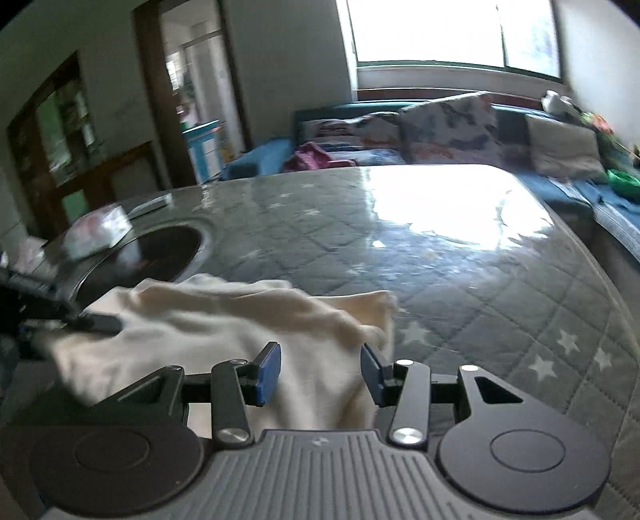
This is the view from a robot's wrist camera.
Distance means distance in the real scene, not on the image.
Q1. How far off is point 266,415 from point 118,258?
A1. Roughly 424 millimeters.

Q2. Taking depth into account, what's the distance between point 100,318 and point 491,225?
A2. roughly 429 millimeters

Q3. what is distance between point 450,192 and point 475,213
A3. About 76 millimeters apart.

